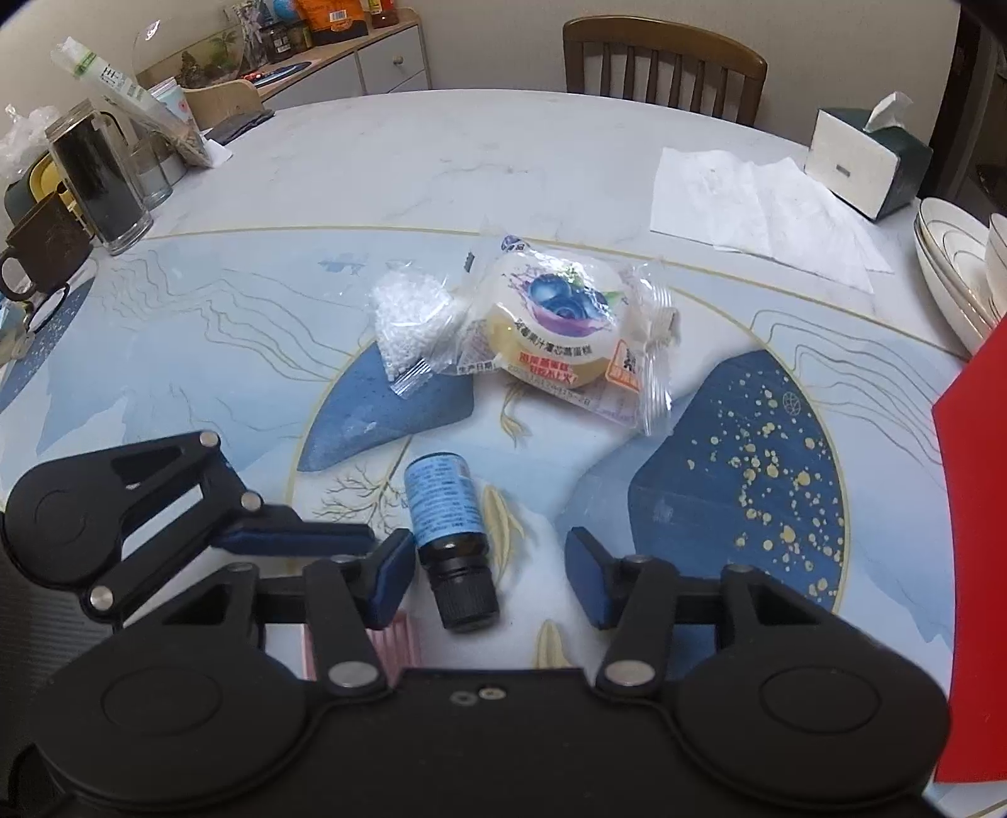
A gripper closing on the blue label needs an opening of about 1 in.
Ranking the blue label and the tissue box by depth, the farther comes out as the tissue box.
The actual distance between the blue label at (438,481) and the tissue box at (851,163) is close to 16 in.
